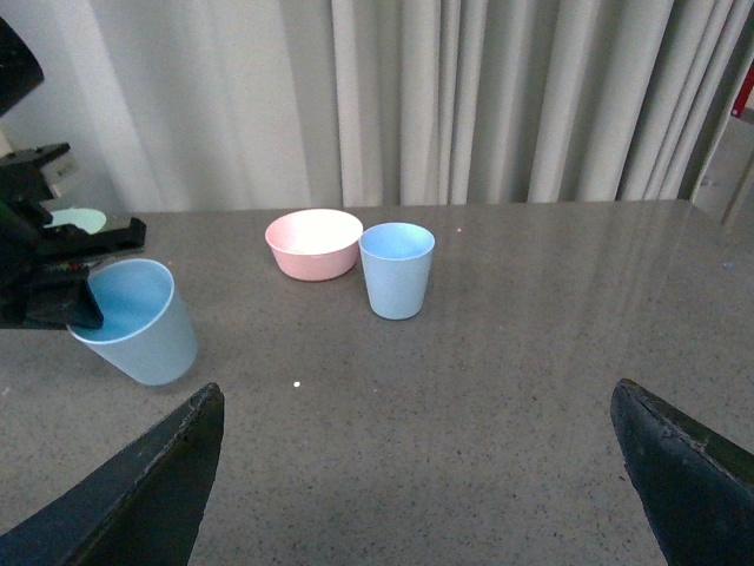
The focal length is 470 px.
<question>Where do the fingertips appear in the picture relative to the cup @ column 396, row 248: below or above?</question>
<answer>Below.</answer>
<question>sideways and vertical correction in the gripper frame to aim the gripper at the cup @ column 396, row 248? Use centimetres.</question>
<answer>Right: 1.1 centimeters, down: 14.8 centimeters.</answer>
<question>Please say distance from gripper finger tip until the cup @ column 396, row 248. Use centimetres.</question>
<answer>41.6 centimeters.</answer>
